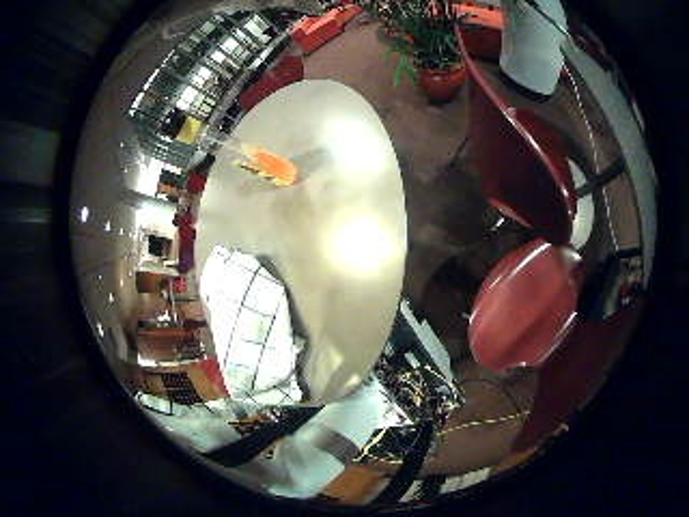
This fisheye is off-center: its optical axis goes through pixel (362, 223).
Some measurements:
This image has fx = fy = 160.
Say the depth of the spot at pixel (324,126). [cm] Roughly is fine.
About 27 cm.
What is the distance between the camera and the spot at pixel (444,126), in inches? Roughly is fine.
The spot at pixel (444,126) sits about 38 in away.
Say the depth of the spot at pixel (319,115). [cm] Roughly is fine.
Somewhere near 28 cm.
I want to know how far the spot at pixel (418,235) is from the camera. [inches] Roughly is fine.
It's 36 in away.
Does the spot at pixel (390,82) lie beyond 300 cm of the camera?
no
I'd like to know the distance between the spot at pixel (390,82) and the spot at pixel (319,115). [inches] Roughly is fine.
I'd say 57 in.
